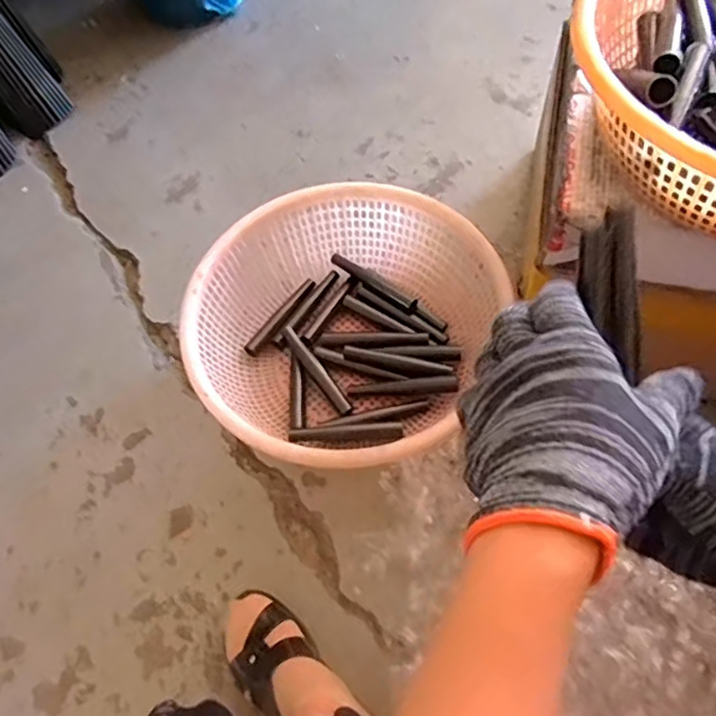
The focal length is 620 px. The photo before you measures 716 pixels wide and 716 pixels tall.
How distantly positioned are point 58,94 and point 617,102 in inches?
40.51

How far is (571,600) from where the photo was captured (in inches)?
8.34

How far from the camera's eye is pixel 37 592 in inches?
28.87

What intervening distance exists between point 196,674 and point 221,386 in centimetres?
32.3

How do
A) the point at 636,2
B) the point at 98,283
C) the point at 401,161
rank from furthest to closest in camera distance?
1. the point at 401,161
2. the point at 98,283
3. the point at 636,2

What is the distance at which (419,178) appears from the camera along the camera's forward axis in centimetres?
103.0

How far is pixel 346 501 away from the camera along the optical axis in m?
0.772

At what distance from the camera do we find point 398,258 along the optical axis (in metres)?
0.912

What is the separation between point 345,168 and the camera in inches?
41.22

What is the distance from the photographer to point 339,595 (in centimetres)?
71.8

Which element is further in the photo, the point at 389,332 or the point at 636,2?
the point at 389,332

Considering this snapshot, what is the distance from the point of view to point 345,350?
0.844 metres

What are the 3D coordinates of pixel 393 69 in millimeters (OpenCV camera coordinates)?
(67, -547, 1175)

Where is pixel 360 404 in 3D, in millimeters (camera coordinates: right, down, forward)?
(4, 62, 823)

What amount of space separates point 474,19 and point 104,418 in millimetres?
1019

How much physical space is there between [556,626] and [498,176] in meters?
0.913

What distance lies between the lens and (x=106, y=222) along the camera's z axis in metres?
1.017

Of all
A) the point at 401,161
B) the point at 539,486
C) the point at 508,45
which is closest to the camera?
the point at 539,486

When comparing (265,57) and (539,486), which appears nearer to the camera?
(539,486)

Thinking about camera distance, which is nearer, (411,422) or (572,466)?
(572,466)

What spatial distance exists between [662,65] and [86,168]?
35.86 inches

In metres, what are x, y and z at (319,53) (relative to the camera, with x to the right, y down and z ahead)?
(-0.073, -0.587, 1.195)

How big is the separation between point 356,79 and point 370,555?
874mm
